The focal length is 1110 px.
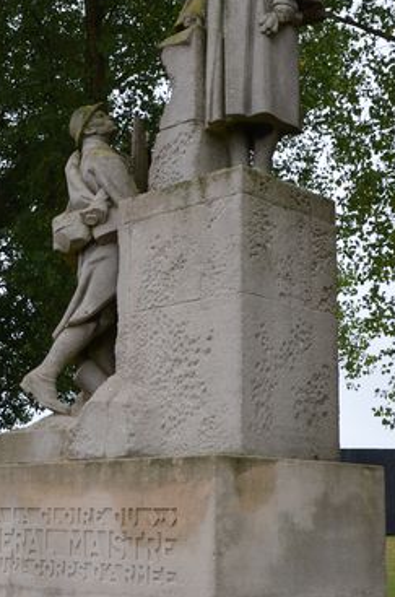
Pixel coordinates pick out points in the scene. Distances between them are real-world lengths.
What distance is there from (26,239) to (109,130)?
18.1 ft

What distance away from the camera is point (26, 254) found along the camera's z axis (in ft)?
44.5

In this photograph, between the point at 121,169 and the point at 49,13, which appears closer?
the point at 121,169

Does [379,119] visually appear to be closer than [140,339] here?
No

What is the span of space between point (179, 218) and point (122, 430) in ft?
4.36

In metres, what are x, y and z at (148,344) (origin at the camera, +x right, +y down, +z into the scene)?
(-0.30, 0.28, 6.81)

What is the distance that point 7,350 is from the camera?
17.0 metres

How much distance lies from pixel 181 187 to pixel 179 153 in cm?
43

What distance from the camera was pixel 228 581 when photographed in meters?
5.74

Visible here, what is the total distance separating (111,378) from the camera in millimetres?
7095

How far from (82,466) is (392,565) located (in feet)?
67.7

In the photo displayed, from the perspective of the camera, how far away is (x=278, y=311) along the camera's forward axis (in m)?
6.56

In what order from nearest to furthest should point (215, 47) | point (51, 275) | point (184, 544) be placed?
point (184, 544)
point (215, 47)
point (51, 275)

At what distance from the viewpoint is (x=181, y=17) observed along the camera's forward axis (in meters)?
7.61

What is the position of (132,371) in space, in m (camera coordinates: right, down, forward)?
(-0.40, 0.45, 6.90)

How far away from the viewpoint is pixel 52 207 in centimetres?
1430

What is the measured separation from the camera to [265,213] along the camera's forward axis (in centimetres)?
658

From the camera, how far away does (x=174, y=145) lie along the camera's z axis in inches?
284

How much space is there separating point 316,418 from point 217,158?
1.78m

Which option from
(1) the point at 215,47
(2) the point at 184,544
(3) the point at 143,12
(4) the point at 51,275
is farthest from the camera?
(3) the point at 143,12

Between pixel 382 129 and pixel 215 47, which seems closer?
pixel 215 47

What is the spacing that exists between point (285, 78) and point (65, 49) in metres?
8.26

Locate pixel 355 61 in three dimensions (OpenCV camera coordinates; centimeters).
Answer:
(211, -317, 1503)
